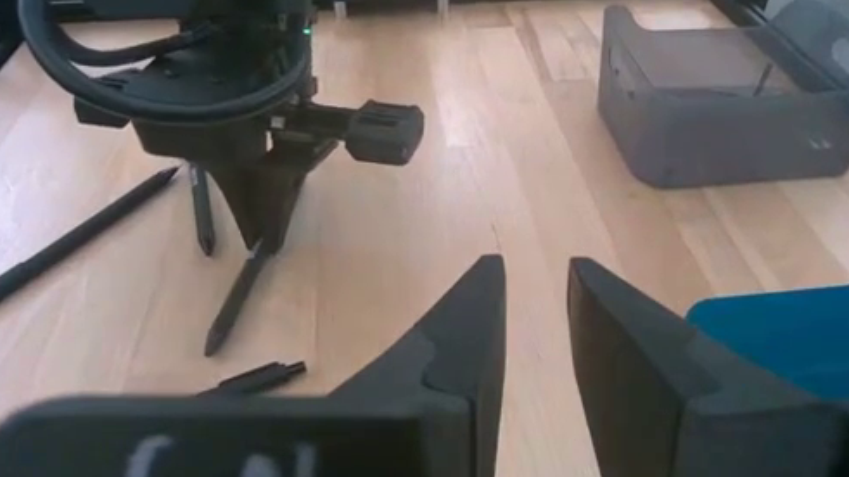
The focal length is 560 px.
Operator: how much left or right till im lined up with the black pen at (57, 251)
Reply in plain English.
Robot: Lining my fingers up with the black pen at (57, 251) takes a sideways move of 27.5 centimetres left.
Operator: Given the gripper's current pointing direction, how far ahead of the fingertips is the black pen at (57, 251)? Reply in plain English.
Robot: The approach depth from the fingertips to the black pen at (57, 251) is about 20.9 centimetres.
